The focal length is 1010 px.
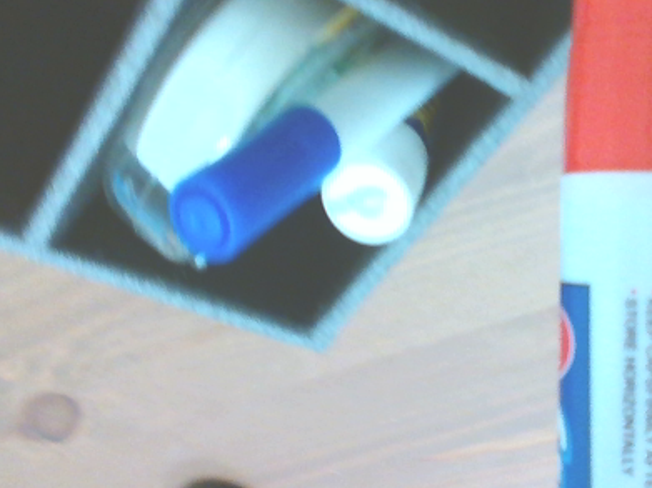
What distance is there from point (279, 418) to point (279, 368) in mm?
23

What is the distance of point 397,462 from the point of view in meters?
0.38

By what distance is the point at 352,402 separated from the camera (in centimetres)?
36.6

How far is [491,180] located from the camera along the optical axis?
312 millimetres

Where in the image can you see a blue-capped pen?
(250, 182)

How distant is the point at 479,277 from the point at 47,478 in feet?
0.66

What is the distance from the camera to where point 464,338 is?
34.3 cm

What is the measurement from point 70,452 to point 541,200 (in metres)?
0.21

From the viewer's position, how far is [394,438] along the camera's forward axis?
371mm

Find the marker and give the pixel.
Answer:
(612, 290)

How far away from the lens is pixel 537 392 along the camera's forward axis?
348 mm

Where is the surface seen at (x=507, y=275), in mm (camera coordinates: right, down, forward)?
(59, 10, 327)

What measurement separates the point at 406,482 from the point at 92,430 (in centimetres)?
12.2

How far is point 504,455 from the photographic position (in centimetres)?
36.5

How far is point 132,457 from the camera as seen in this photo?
40.0cm

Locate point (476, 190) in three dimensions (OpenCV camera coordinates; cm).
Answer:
(4.7, -1.7, 31.5)
